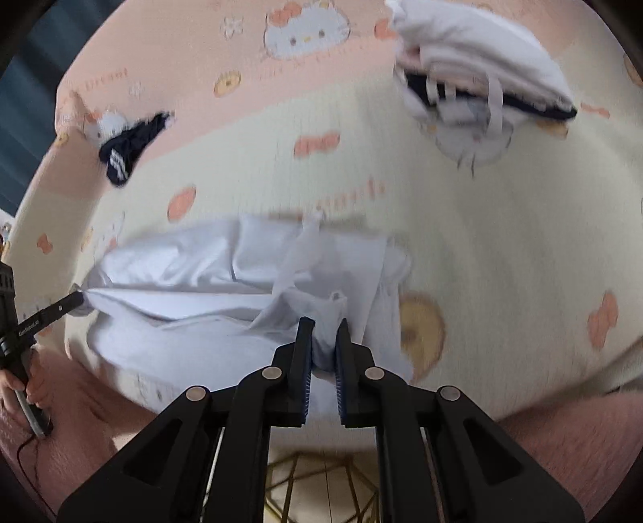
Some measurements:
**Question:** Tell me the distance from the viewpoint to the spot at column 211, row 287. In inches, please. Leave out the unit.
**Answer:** 6.7

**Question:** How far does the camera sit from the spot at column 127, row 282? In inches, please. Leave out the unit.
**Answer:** 8.1

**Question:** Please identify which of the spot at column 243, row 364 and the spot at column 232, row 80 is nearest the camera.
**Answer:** spot at column 243, row 364

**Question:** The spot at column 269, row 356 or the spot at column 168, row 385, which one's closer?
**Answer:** spot at column 269, row 356

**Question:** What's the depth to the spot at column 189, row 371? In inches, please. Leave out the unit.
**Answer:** 7.4

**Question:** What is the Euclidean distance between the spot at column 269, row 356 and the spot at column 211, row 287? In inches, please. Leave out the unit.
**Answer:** 2.6

